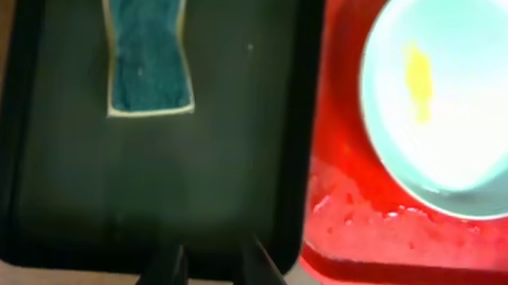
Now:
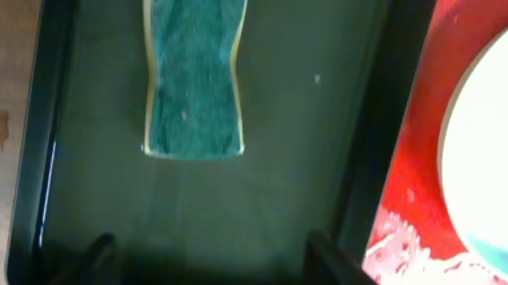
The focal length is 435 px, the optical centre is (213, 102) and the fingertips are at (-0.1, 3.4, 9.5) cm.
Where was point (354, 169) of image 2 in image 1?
[289, 120]
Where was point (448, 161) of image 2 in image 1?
[370, 114]
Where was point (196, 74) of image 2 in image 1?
[148, 38]
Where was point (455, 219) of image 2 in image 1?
[387, 168]
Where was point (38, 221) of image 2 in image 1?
[12, 186]
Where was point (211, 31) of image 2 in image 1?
[158, 4]
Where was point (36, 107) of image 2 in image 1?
[11, 79]
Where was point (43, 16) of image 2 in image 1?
out of view
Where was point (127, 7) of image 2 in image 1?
out of view
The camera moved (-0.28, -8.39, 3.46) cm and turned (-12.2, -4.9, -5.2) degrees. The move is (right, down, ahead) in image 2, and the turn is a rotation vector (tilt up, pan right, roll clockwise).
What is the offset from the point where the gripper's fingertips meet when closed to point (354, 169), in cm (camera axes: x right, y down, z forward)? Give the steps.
In image 1: (289, 120)
Lens distortion: small
With the camera's turn undone = (289, 120) rotated by (12.2, 4.9, 5.2) degrees = (332, 35)
Shift in y = 35 - 169 = -134 px
Pixels from centre = 35 - 102 = -67 px
Depth = (focal length × move down - pixels from centre × move ahead) / shift = (435 × (-8.39) - (-67) × 3.46) / (-134) = (-3649.65 - (-231.82)) / (-134) = -3417.83 / (-134) = 25.5 cm
Right of the camera = (x - centre x) × depth / focal length = (354 - 213) × 25.5 / 435 = 8.3 cm
Down from the camera = (y - centre y) × depth / focal length = (169 - 102) × 25.5 / 435 = 3.9 cm
From the fingertips = (right, down, depth) - fingertips = (8.3, 3.9, 25.5) - (-0.1, 3.4, 9.5) = (8.4, 0.5, 16.0) cm
Is that point where the fingertips would close? no
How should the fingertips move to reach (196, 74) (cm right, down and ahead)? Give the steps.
In image 1: (148, 38)
Lens distortion: small
With the camera's turn undone = (148, 38) rotated by (12.2, 4.9, 5.2) degrees = (194, -64)
Shift in y = -64 - 74 = -138 px
Pixels from centre = -64 - 102 = -166 px
Depth = (focal length × move down - pixels from centre × move ahead) / shift = (435 × (-8.39) - (-166) × 3.46) / (-138) = (-3649.65 - (-574.36)) / (-138) = -3075.29 / (-138) = 22.3 cm
Right of the camera = (x - centre x) × depth / focal length = (196 - 213) × 22.3 / 435 = -0.9 cm
Down from the camera = (y - centre y) × depth / focal length = (74 - 102) × 22.3 / 435 = -1.4 cm
From the fingertips = (right, down, depth) - fingertips = (-0.9, -1.4, 22.3) - (-0.1, 3.4, 9.5) = (-0.8, -4.8, 12.8) cm
Is that point where the fingertips would close? no
